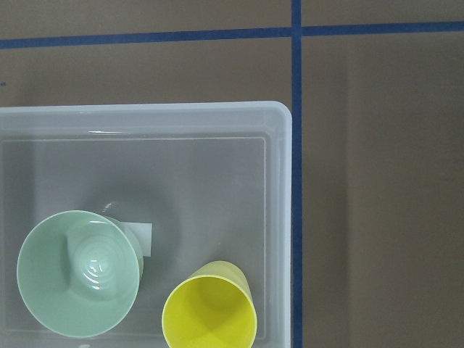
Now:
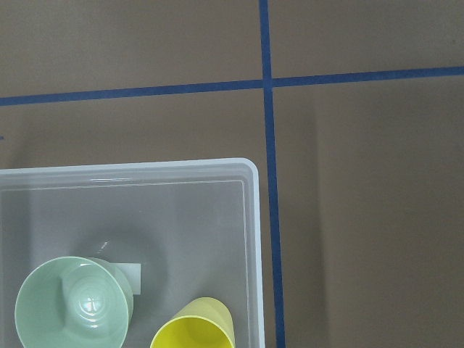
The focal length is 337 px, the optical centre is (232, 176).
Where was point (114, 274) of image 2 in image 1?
[124, 232]
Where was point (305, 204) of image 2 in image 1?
[331, 165]
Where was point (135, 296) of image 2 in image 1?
[145, 258]
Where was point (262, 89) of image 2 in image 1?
[290, 38]
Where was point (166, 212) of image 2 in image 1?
[180, 169]
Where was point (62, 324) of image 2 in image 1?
[67, 284]
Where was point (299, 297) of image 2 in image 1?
[321, 264]
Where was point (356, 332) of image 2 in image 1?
[379, 303]
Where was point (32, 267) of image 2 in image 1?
[35, 224]
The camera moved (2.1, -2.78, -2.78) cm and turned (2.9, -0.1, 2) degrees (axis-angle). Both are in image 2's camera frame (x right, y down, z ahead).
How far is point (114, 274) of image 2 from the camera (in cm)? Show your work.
Same point in image 1: (124, 232)
Lens distortion: small
Without the rotation = (124, 232) rotated by (-2.9, 0.1, -2) degrees = (126, 253)
Shift in y = 253 − 274 = -21 px
Pixels from centre = 253 − 176 = 77 px
Depth = (focal length × move down − pixels from centre × move ahead) / shift = (337 × (-2.78) − 77 × (-2.78)) / (-21) = (-936.86 − (-214.06)) / (-21) = -722.8 / (-21) = 34.4 cm
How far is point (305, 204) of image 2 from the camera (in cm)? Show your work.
Same point in image 1: (331, 165)
Lens distortion: small
Without the rotation = (331, 165) rotated by (-2.9, 0.1, -2) degrees = (331, 179)
Shift in x = 331 − 305 = 26 px
Pixels from centre = 331 − 232 = 99 px
Depth = (focal length × move right − pixels from centre × move ahead) / shift = (337 × 2.1 − 99 × (-2.78)) / 26 = (707.7 − (-275.22)) / 26 = 982.92 / 26 = 37.8 cm
